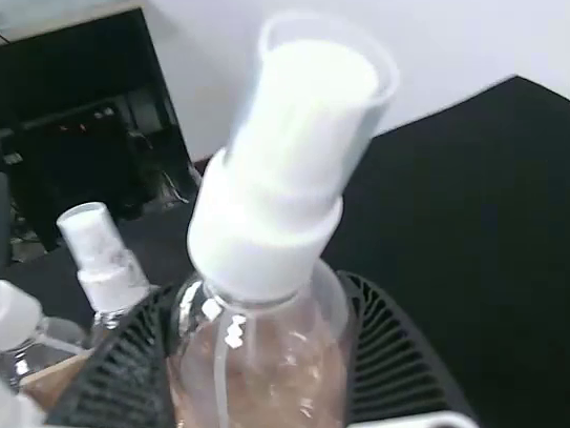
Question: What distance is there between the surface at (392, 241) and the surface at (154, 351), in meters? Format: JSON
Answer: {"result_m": 0.261}

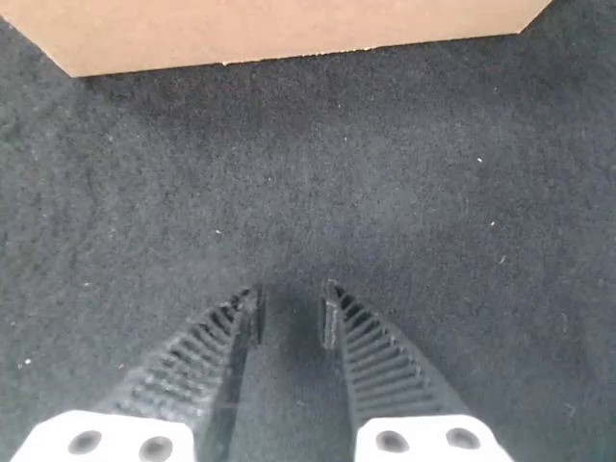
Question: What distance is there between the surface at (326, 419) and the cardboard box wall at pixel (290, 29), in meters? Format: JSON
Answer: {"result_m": 0.139}

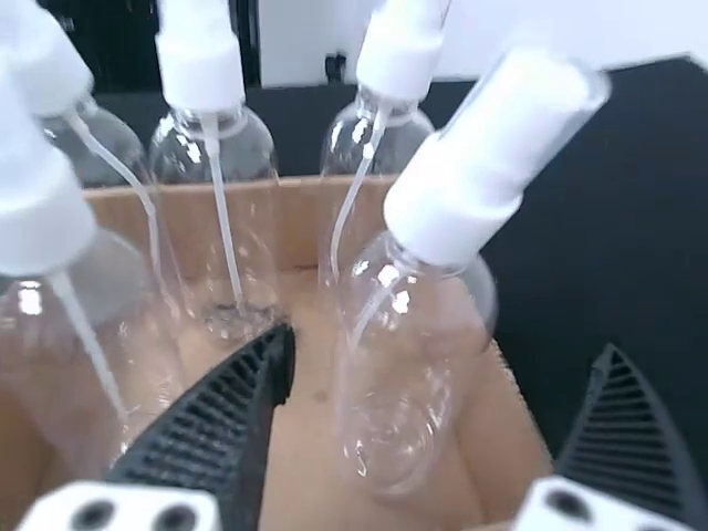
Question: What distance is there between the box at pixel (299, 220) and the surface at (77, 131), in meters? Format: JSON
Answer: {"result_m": 0.103}

